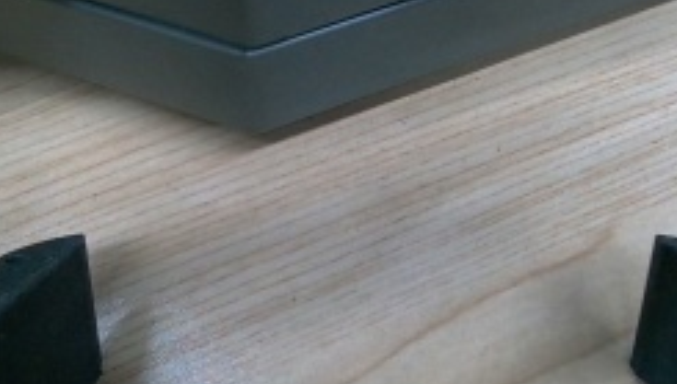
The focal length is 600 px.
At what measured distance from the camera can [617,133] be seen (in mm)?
125

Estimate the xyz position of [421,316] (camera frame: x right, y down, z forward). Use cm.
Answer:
(1.4, 2.2, 10.3)

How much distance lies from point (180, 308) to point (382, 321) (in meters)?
0.035

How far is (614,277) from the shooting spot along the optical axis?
0.357 ft

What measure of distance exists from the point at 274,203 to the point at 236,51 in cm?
3.2

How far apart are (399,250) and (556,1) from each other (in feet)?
0.183

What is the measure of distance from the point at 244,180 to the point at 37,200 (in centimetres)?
4.0

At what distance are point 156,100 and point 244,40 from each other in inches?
1.16

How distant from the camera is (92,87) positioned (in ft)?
0.413

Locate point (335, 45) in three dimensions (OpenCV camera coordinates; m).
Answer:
(-0.001, -0.023, 0.097)

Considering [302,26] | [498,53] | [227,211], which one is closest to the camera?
[302,26]

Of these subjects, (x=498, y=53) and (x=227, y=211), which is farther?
(x=498, y=53)

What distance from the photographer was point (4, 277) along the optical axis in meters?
0.069

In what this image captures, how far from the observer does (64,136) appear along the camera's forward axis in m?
0.119

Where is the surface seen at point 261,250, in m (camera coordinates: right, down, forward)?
(-0.014, 0.011, 0.108)

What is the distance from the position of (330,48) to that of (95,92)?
0.187ft

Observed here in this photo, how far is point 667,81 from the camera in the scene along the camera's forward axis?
133 mm

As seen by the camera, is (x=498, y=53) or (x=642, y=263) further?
(x=498, y=53)

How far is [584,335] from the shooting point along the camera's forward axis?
0.337 ft

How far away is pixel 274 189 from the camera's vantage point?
11.5 centimetres

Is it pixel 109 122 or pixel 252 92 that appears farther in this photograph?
pixel 109 122

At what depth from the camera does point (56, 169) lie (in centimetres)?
11.5

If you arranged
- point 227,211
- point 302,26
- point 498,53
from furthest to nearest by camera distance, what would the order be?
1. point 498,53
2. point 227,211
3. point 302,26
